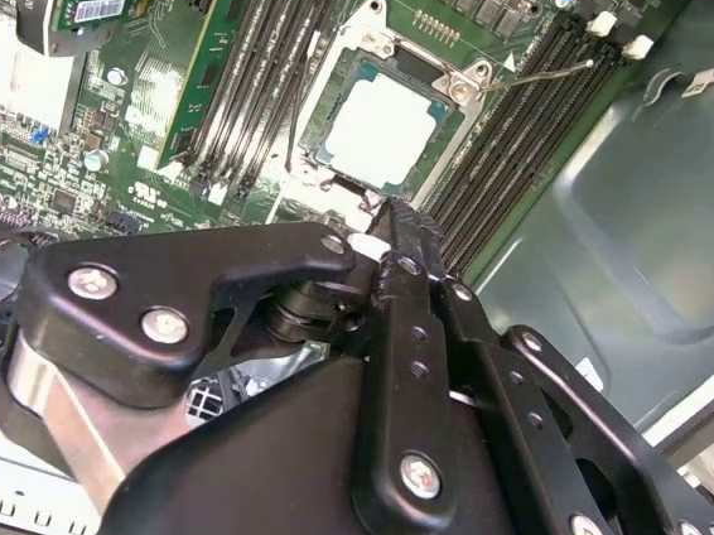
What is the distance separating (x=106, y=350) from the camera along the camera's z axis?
65mm

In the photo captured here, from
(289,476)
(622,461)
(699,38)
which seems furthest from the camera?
(699,38)

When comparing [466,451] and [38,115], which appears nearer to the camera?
[466,451]

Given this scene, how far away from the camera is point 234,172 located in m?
0.252

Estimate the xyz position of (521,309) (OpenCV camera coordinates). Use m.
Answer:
(0.079, 0.020, 0.237)

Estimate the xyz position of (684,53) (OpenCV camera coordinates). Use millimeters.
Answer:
(137, -89, 202)

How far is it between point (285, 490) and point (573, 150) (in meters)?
0.235

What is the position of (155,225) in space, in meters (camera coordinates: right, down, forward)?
(-0.110, -0.023, 0.275)

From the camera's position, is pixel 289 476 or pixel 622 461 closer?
pixel 289 476

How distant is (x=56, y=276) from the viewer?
0.068 meters

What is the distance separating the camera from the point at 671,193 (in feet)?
0.595

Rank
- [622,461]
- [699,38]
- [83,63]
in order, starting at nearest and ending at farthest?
[622,461], [699,38], [83,63]

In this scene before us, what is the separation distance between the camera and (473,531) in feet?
0.216

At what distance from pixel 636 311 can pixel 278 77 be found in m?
0.179

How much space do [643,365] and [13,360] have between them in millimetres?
168

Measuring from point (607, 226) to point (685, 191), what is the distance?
3.5 centimetres

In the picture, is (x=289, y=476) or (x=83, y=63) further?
(x=83, y=63)

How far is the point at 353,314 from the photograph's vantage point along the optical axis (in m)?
0.115

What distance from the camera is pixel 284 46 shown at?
223 millimetres

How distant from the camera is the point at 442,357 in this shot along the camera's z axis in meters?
0.089

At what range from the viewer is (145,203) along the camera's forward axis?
0.268 metres

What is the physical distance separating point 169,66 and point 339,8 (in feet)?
0.272

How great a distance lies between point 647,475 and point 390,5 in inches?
7.88
